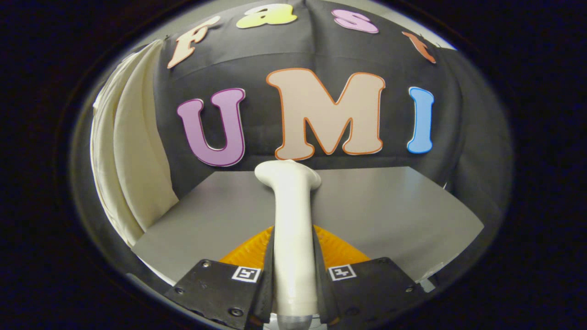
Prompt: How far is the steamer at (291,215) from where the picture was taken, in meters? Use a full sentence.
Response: Relative to the camera, the steamer at (291,215) sits at a depth of 0.139 m.

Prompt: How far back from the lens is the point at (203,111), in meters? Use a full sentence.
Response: The distance from the camera to the point at (203,111) is 0.409 m.

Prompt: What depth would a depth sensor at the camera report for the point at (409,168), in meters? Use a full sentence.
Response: Relative to the camera, the point at (409,168) sits at a depth of 0.337 m.

